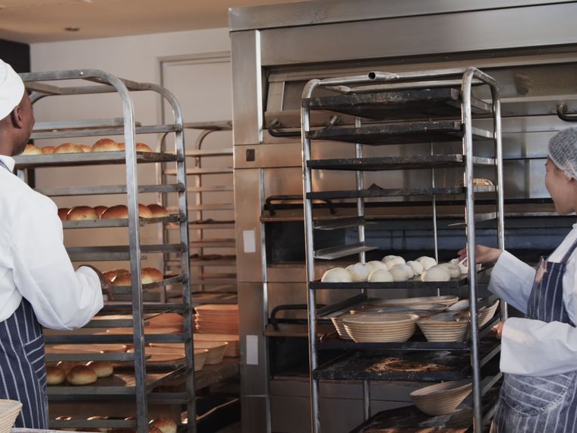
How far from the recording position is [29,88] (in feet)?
11.4

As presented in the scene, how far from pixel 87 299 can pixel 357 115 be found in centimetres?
124

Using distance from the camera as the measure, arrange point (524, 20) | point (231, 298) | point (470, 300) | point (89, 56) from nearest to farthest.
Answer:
1. point (470, 300)
2. point (524, 20)
3. point (231, 298)
4. point (89, 56)

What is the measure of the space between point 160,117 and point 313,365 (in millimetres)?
4353

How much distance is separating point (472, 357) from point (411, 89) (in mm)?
1201

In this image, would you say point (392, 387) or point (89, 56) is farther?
point (89, 56)

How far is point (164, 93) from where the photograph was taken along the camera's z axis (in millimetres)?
3609

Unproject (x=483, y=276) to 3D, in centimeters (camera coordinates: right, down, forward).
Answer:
(84, 25, 346)

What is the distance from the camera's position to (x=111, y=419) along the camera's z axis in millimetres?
3443

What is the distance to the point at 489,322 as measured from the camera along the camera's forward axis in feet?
9.79

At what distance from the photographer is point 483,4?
3556 mm

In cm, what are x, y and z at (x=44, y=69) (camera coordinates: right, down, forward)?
(-209, -126, 710)

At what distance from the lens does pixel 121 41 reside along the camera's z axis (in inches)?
269

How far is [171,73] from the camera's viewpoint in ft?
22.3

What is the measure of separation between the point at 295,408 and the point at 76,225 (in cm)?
135

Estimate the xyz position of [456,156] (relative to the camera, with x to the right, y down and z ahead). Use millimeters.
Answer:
(510, -181, 2455)

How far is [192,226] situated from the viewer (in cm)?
538

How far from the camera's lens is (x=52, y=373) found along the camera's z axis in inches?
141

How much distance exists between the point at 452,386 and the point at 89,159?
5.50 feet

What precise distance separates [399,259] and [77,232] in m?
4.64

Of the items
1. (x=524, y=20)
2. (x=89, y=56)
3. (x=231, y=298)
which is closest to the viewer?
(x=524, y=20)

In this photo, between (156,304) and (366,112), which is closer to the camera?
(366,112)

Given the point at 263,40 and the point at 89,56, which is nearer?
the point at 263,40
